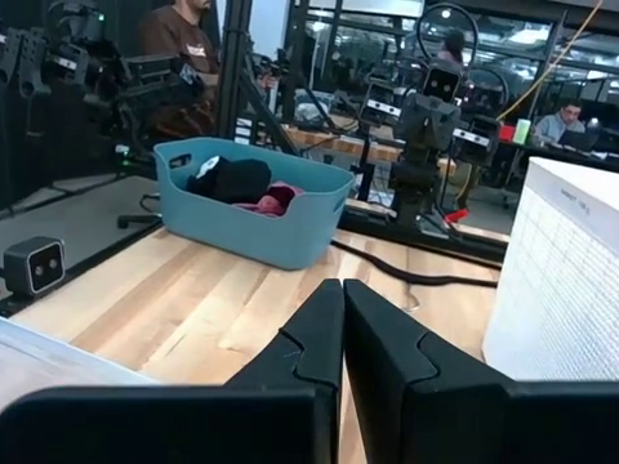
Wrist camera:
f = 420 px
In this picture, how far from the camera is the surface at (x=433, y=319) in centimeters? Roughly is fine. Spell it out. fifty-two centimetres
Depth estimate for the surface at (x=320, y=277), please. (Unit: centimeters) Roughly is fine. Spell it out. fifty-seven centimetres
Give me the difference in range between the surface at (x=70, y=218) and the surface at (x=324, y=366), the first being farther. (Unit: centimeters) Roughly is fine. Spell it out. two hundred sixty centimetres
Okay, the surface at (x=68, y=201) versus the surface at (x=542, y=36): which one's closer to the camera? the surface at (x=68, y=201)
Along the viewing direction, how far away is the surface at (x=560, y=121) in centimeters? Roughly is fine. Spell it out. three hundred eighty-four centimetres
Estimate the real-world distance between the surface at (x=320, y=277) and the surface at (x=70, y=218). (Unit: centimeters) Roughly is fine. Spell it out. two hundred sixty centimetres
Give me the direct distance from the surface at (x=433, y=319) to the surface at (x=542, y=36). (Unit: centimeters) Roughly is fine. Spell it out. four hundred nineteen centimetres
